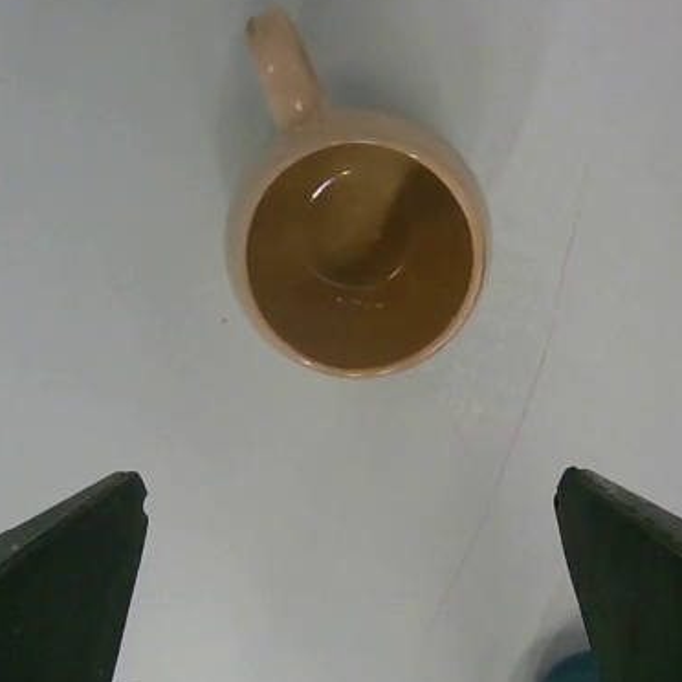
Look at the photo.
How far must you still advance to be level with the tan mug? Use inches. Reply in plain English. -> The tan mug lies ahead of the gripper tips, along the gripper axis, by 7.2 inches.
